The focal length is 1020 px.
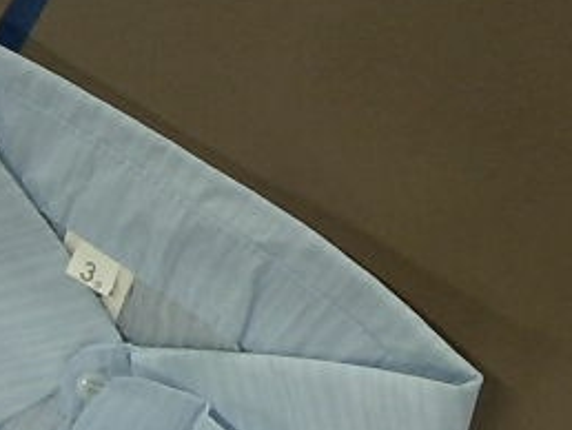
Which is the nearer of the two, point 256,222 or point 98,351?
point 256,222

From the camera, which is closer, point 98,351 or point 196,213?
point 196,213

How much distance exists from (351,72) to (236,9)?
0.04m

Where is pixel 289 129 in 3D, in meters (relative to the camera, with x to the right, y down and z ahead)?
(0.001, -0.024, 0.282)

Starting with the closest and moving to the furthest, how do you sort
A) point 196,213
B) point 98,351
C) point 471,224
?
1. point 471,224
2. point 196,213
3. point 98,351

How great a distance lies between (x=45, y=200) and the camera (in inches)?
11.91

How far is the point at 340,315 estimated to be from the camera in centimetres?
29.0

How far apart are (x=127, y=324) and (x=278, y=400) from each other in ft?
0.17

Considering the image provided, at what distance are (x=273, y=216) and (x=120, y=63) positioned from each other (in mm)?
62

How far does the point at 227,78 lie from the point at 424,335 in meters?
0.09

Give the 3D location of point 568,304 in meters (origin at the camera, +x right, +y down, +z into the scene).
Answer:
(0.075, 0.024, 0.271)

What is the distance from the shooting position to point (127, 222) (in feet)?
0.99

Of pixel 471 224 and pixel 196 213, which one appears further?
pixel 196 213

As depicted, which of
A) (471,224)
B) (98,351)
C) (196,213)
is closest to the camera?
(471,224)

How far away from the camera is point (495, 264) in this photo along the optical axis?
274mm

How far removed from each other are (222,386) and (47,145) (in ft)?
0.29

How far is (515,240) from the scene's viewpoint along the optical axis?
0.27 metres

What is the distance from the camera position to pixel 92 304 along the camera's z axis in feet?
1.04

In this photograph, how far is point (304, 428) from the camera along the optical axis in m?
0.30

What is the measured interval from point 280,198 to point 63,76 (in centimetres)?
7.4

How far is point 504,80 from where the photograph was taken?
0.857 feet

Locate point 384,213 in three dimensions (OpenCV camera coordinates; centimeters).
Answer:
(2.7, 0.0, 28.0)

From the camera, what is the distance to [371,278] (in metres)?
0.28
